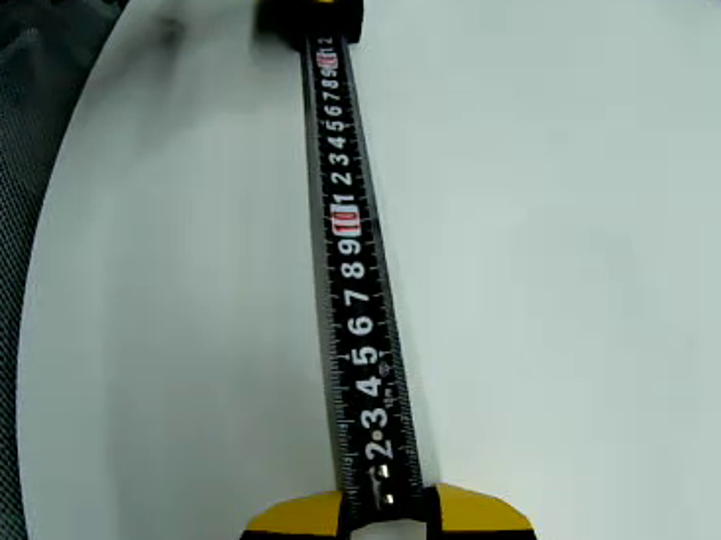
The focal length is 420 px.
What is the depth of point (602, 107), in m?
0.17
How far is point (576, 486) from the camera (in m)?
0.12
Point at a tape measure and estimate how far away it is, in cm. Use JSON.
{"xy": [366, 374], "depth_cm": 12.3}
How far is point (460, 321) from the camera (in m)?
0.14
